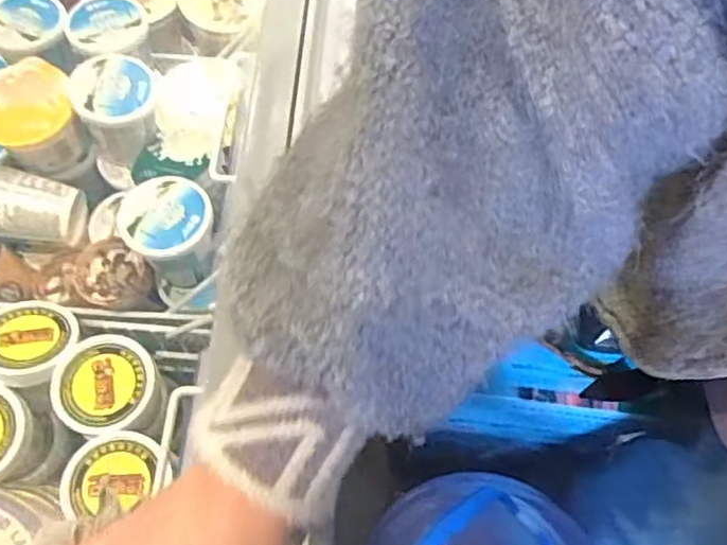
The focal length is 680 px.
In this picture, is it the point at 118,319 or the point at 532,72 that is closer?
the point at 532,72

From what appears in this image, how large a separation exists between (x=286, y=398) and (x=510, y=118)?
0.484 feet

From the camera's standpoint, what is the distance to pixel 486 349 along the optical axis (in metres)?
0.268

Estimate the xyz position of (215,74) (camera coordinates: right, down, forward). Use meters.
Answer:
(-0.143, -0.191, 0.663)

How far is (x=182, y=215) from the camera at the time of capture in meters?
0.529

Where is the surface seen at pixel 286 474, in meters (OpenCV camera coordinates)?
(-0.033, 0.088, 0.296)

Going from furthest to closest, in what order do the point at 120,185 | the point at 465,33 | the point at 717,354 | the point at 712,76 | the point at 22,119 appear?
the point at 120,185, the point at 22,119, the point at 717,354, the point at 465,33, the point at 712,76

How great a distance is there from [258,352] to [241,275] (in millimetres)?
42

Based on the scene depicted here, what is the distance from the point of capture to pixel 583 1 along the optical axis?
0.660 ft

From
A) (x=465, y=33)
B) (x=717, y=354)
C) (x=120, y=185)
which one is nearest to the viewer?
(x=465, y=33)

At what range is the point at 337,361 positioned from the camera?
0.806 ft

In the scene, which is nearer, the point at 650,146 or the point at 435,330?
the point at 650,146

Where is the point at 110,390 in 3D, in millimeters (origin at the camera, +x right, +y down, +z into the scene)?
(-189, 88, 509)

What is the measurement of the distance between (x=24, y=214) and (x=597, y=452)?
63.1cm

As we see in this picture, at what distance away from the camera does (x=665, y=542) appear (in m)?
0.573

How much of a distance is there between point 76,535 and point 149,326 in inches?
9.49

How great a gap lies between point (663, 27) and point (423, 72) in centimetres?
7.4

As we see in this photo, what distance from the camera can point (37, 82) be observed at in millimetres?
582

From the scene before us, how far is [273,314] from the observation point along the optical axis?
0.863 feet

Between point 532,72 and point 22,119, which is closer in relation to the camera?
point 532,72

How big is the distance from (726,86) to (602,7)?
4.8cm

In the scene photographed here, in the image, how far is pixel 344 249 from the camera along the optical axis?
0.779ft

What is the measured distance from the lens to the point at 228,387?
0.323 metres
